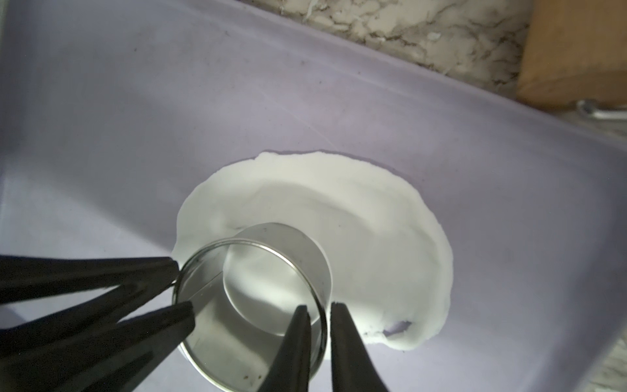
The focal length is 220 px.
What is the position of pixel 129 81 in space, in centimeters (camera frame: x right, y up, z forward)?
(-12.0, 6.8, 14.1)

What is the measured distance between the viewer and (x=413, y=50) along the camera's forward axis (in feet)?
0.362

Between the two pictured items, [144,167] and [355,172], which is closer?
[355,172]

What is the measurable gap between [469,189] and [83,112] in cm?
24.5

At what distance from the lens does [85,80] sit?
0.487 feet

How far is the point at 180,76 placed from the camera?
134mm

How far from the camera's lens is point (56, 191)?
0.529ft

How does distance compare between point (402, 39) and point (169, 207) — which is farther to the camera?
point (169, 207)

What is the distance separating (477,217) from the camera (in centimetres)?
10.8

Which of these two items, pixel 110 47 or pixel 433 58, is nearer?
pixel 433 58

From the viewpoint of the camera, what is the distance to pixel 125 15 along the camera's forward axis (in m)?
0.138

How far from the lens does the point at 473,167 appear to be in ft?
0.351

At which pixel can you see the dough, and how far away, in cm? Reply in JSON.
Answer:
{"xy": [356, 210], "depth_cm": 11.9}

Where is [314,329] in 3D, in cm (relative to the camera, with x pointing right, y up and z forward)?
(0.0, -6.5, 11.3)

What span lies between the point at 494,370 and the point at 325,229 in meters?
0.109

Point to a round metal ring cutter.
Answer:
(295, 244)

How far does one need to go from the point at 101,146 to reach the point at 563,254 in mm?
274

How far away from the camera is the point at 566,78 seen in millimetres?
79

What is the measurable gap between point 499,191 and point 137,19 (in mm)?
226
